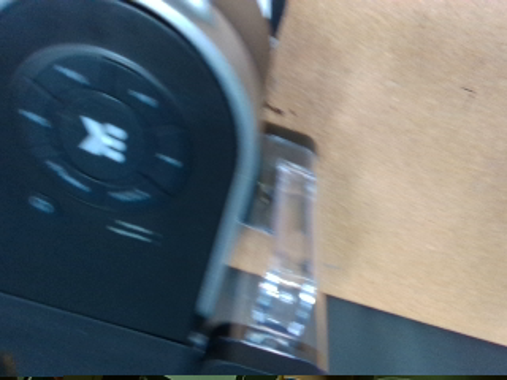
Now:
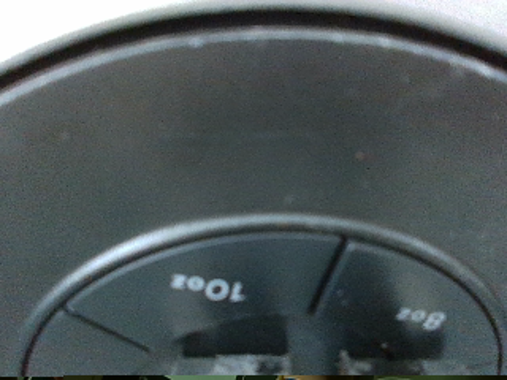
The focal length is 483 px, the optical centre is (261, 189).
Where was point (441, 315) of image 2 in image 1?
[153, 100]
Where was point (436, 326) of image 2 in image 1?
[153, 105]
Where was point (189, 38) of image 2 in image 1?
out of view
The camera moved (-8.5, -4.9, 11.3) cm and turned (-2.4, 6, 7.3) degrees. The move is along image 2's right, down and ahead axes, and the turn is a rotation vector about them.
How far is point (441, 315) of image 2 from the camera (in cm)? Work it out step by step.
Match in image 1: (153, 100)
Lens distortion: small
Corrected for the turn = (153, 100) rotated by (2.4, -6, -7.3) degrees = (85, 94)
Parallax in x = 85 - 441 = -356 px
Pixels from centre = 85 - 261 = -176 px
Depth = (focal length · move right - pixels from centre · move ahead) / parallax = (483 · (-8.5) - (-176) · 11.3) / (-356) = (-4105.5 - (-1988.8)) / (-356) = -2116.7 / (-356) = 5.9 cm
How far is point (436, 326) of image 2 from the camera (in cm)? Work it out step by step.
Match in image 1: (153, 105)
Lens distortion: small
Corrected for the turn = (153, 105) rotated by (2.4, -6, -7.3) degrees = (86, 99)
Parallax in x = 86 - 436 = -350 px
Pixels from centre = 86 - 261 = -175 px
Depth = (focal length · move right - pixels from centre · move ahead) / parallax = (483 · (-8.5) - (-175) · 11.3) / (-350) = (-4105.5 - (-1977.5)) / (-350) = -2128 / (-350) = 6.1 cm
